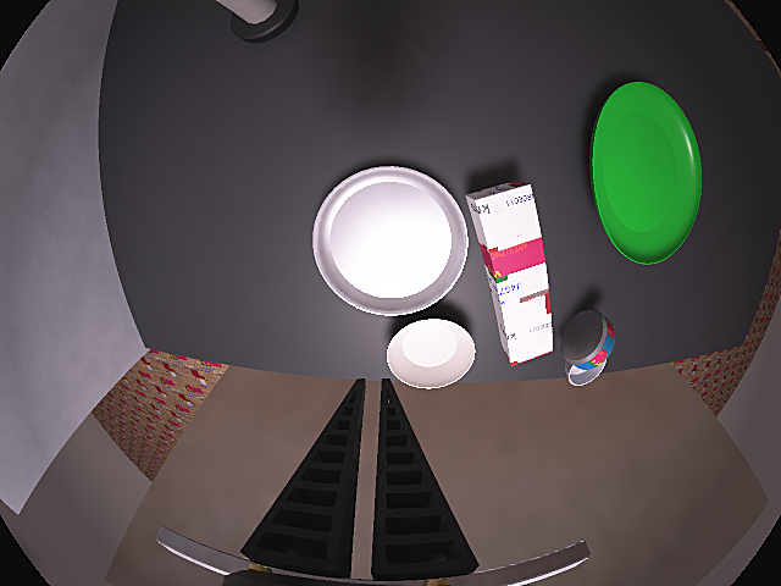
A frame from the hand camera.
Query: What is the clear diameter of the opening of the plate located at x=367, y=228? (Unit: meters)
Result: 0.179 m
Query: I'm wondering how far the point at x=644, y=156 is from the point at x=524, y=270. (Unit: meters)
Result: 0.276 m
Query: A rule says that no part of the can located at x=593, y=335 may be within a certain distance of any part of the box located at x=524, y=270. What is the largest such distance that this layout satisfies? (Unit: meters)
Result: 0.030 m
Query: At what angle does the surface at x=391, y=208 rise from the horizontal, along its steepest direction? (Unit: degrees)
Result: 0°
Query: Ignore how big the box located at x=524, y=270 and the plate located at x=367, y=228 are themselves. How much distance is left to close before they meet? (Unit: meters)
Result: 0.012 m
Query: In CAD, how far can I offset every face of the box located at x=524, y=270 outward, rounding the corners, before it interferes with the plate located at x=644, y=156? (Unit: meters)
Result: 0.094 m
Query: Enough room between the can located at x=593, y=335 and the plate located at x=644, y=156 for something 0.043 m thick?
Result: yes
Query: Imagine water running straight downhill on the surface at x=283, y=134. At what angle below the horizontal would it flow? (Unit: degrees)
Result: 0°
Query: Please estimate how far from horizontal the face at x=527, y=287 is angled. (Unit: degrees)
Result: 0°
